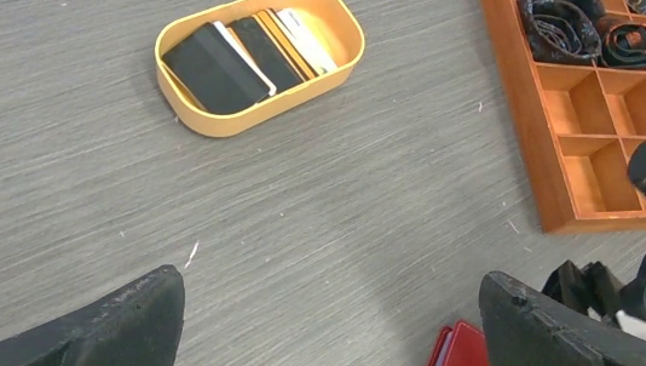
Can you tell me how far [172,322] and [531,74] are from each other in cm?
50.2

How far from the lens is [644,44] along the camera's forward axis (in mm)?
574

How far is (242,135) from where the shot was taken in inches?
18.68

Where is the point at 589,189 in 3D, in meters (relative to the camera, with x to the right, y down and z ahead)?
(0.289, 0.007, 0.556)

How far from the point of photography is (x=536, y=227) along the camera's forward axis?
1.719 feet

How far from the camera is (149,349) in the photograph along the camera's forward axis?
4.76 inches

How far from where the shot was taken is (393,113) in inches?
20.89

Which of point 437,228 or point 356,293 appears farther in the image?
point 437,228

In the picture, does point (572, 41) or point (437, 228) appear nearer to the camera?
point (437, 228)

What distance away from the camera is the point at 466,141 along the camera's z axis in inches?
21.38

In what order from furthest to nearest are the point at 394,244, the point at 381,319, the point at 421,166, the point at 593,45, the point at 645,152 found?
1. the point at 593,45
2. the point at 421,166
3. the point at 394,244
4. the point at 381,319
5. the point at 645,152

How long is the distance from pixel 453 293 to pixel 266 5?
0.321 metres

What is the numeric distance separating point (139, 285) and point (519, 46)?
0.531 meters

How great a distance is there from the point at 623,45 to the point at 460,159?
23.5 cm

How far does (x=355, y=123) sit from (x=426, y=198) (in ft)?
0.329

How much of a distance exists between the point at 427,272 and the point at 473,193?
102 millimetres

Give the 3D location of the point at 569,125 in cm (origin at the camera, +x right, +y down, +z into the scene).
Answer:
(27.8, -6.4, 58.4)

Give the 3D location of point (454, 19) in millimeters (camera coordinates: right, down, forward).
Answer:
(151, -186, 607)

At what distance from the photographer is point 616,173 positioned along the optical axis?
0.544 metres

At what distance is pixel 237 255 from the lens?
1.409 feet

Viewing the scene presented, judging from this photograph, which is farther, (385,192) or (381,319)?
(385,192)

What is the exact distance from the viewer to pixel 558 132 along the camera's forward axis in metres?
0.521

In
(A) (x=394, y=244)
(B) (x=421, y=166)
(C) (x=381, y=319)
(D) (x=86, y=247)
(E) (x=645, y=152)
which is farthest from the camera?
(B) (x=421, y=166)
